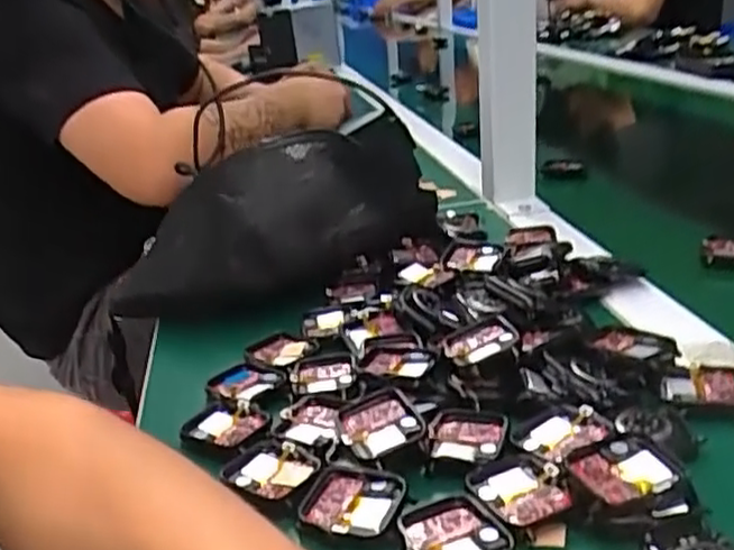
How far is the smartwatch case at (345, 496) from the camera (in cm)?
33.5
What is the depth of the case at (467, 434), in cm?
36.9
